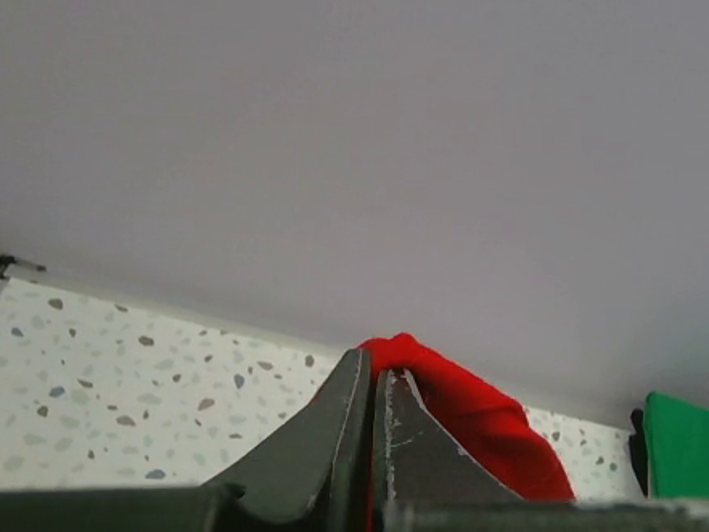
(1) Tell me if the spot at x=95, y=272 is beyond 15 inches from the camera. Answer yes or no.
Solution: yes
(2) For this image, determine the depth of the spot at x=552, y=108. Round it. Say it as you would aloud.
Solution: twenty-six inches
(3) Which one is deeper in the image, the spot at x=688, y=492 or the spot at x=640, y=71?
Solution: the spot at x=688, y=492
(4) i need the depth for the spot at x=624, y=49
Round it. Say it as you would aloud.
Solution: twenty-four inches
(5) Estimate the true distance between the spot at x=473, y=201 and the spot at x=688, y=492. Round it. Say it as you would aloud.
Solution: nineteen inches
